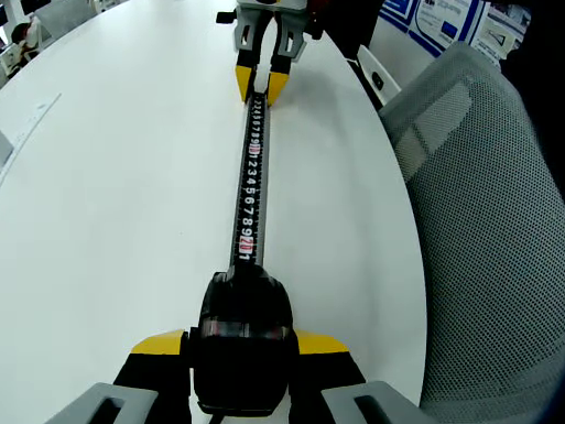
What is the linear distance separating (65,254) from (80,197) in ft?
0.213

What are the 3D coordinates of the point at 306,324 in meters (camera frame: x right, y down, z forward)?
(0.021, 0.088, 0.170)

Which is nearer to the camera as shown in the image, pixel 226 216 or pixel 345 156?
pixel 226 216

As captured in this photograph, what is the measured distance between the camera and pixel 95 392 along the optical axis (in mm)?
38

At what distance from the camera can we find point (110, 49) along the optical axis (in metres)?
0.356

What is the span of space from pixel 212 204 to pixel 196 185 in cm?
2.6

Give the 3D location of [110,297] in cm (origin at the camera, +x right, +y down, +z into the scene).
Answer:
(-13.9, 7.1, 14.5)

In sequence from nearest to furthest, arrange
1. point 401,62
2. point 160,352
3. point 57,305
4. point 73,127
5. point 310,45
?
point 160,352 < point 57,305 < point 73,127 < point 310,45 < point 401,62

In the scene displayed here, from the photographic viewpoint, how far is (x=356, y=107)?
32.1 centimetres

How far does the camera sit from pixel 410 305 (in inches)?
7.55

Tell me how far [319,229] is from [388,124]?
0.793ft

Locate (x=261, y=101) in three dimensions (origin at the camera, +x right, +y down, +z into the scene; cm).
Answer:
(-2.3, -13.9, 27.3)

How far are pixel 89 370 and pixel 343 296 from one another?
229 millimetres

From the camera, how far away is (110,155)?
20.9 cm

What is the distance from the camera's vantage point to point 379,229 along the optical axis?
0.734ft

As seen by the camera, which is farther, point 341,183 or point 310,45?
point 310,45

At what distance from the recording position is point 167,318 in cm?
15.0

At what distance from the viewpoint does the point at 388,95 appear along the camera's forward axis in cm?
53.1

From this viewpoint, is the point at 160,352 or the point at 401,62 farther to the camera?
the point at 401,62

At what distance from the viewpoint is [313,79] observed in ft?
1.118

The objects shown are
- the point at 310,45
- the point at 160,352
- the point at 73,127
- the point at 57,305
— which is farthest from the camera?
the point at 310,45

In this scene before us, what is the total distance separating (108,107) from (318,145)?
301 millimetres

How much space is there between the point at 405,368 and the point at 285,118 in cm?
30.6
